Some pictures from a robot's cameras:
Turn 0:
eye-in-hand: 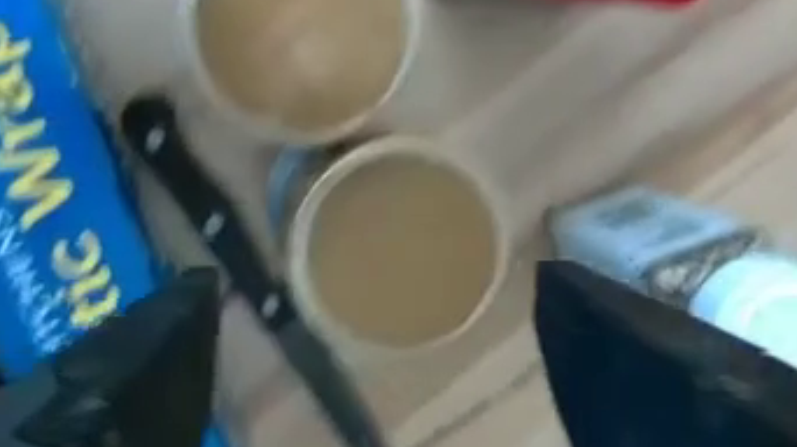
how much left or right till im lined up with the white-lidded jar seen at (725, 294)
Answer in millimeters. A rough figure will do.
115 to the right

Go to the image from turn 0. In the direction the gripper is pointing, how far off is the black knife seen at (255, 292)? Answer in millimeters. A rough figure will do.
170

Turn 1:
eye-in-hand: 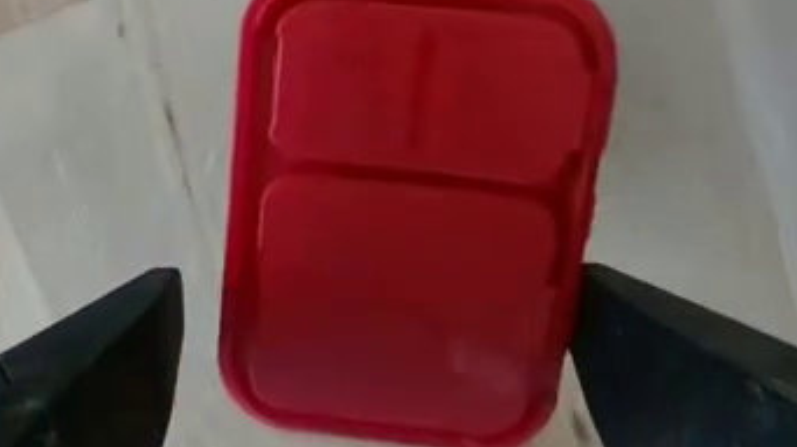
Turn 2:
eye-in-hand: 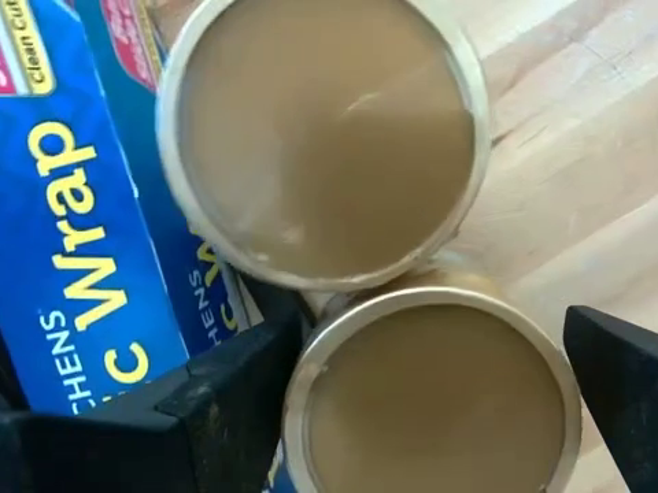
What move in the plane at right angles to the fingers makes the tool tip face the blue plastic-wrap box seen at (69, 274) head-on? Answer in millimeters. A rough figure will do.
107 to the left, then 2 up

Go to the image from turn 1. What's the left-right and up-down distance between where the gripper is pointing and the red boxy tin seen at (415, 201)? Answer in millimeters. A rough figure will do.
5 to the right, then 18 up

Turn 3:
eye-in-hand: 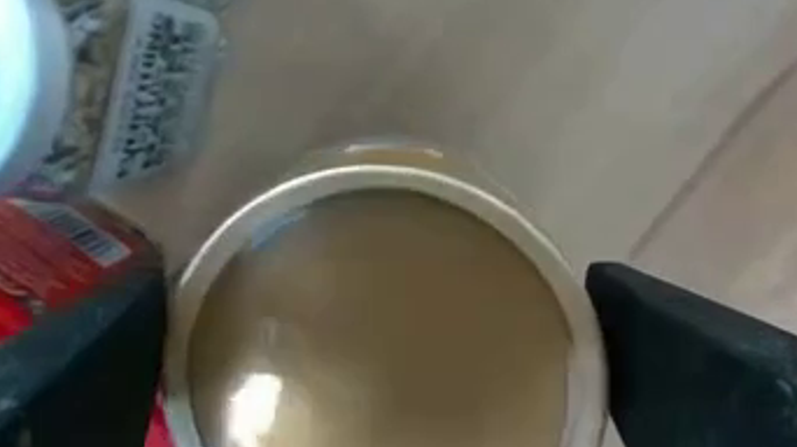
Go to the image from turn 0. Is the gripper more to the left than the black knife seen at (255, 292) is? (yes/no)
no

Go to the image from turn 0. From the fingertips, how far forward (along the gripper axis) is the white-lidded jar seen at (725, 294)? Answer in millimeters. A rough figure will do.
98

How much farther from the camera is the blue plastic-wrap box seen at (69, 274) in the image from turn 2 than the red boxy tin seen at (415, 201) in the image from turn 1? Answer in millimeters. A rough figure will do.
39

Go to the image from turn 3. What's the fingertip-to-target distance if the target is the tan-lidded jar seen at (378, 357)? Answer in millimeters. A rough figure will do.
18

